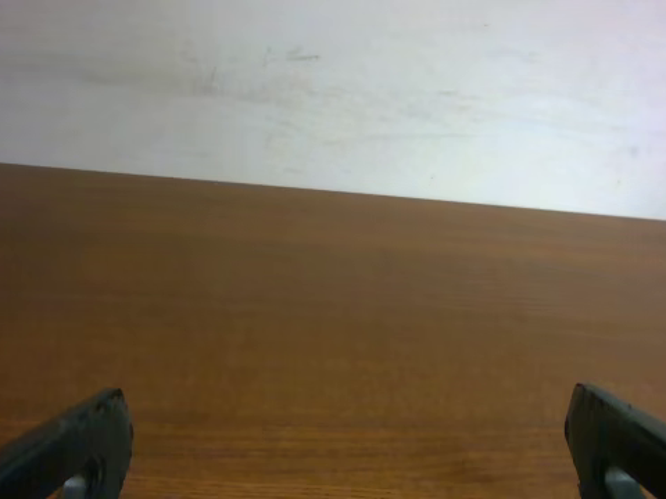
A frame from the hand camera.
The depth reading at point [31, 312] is 37 cm.
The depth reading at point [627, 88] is 55 cm.
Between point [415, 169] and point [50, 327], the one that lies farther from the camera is point [415, 169].
